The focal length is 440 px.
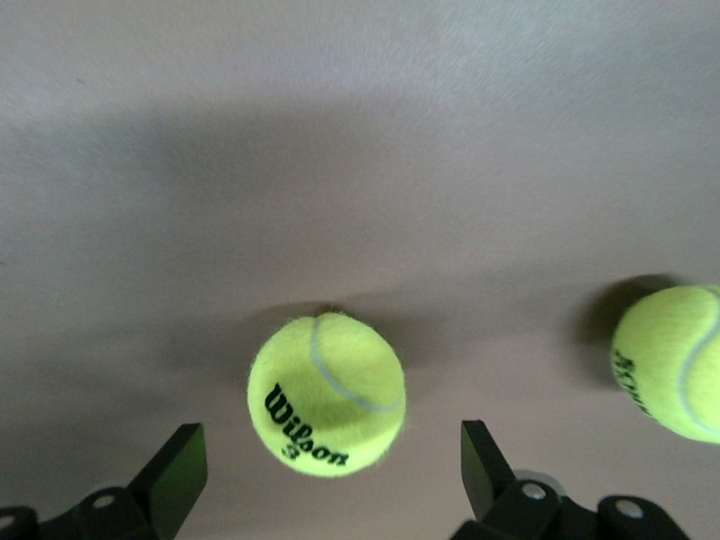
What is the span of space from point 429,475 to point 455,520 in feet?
0.135

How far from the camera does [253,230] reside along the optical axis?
195mm

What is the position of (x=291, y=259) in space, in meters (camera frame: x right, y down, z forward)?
(-0.033, -0.006, 0.201)

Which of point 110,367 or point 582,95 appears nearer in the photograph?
point 582,95

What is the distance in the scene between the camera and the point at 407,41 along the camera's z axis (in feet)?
0.558

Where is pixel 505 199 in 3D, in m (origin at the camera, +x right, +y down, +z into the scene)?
(0.064, -0.032, 0.194)

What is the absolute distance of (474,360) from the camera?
22.4 cm

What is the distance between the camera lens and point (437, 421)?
0.237 meters

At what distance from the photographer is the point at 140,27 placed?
165mm

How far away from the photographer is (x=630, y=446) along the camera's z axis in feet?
0.815

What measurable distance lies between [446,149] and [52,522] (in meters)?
0.177

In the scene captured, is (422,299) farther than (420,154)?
Yes

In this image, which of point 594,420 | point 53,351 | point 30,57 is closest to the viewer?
point 30,57

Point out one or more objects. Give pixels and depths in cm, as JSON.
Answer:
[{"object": "fuzzy yellow tennis ball", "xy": [327, 395], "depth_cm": 16.1}]

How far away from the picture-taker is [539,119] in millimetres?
182

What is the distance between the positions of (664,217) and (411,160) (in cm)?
12.2

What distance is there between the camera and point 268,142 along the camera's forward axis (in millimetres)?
182
